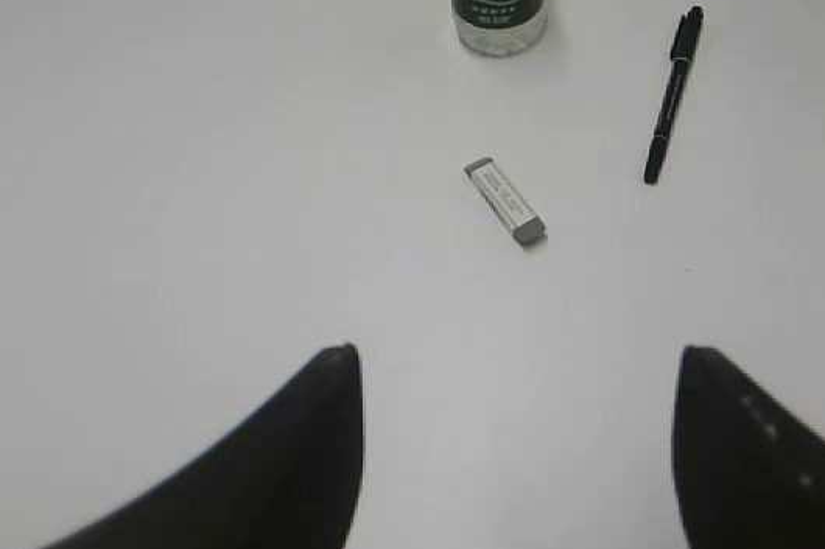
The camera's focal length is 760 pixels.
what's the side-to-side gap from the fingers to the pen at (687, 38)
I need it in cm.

right: 11.1

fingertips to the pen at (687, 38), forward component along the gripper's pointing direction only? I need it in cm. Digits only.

37.6

